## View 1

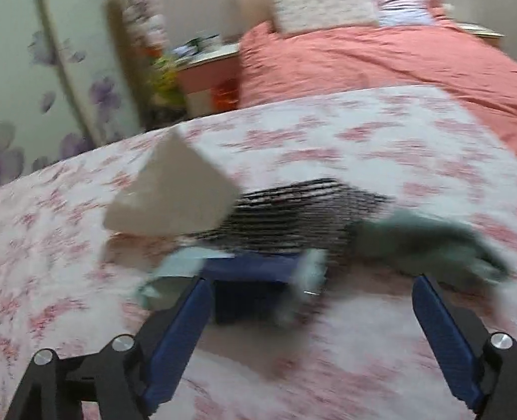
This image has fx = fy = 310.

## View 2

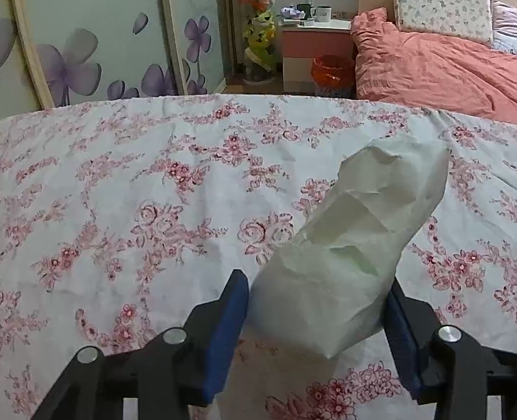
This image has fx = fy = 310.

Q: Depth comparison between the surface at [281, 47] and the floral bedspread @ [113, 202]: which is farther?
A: surface at [281, 47]
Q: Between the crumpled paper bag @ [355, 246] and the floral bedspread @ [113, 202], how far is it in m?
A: 0.188
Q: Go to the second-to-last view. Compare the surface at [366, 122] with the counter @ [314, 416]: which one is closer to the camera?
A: counter @ [314, 416]
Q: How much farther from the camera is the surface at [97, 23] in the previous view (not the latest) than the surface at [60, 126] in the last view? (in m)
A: 1.160
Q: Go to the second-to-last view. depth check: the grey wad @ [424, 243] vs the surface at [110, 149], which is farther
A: surface at [110, 149]
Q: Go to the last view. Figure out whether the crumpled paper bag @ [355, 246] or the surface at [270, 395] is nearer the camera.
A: crumpled paper bag @ [355, 246]
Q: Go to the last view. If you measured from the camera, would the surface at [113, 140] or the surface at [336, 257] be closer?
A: surface at [336, 257]
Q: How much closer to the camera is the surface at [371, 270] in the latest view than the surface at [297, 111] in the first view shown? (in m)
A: 0.254
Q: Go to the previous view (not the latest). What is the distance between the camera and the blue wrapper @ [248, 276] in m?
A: 0.151
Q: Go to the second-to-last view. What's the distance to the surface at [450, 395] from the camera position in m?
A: 0.109
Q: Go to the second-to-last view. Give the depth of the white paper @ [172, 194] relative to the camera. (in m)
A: 0.208
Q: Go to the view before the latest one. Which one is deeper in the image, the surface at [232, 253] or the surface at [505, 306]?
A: surface at [232, 253]
